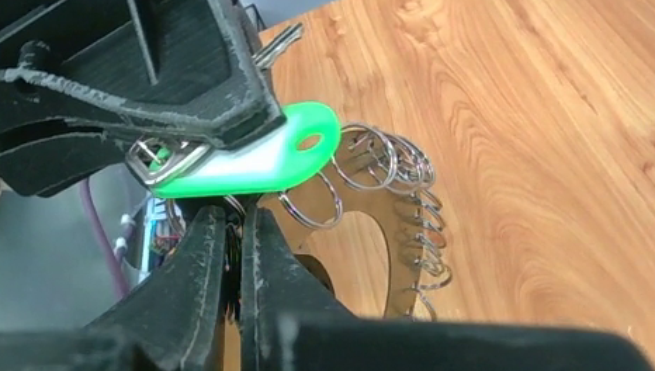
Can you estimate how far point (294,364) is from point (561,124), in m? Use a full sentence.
Between point (561,124) and point (294,364), the distance is 0.472 m.

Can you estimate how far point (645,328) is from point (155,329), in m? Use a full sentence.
Between point (155,329) and point (645,328), the distance is 0.356 m.

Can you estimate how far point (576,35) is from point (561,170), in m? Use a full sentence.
Between point (561,170) and point (576,35), the distance is 0.138 m.

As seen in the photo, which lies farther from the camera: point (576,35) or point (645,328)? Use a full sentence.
Of point (576,35) and point (645,328), the camera is farther from point (576,35).

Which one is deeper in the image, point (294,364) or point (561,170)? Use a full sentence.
Between point (561,170) and point (294,364), the one lying at greater depth is point (561,170).

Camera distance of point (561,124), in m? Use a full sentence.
The camera is separated from point (561,124) by 0.470 m.

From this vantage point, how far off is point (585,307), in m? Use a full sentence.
In camera coordinates, point (585,307) has a depth of 0.384 m.

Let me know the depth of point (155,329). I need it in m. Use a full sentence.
The estimated depth of point (155,329) from the camera is 0.075 m.

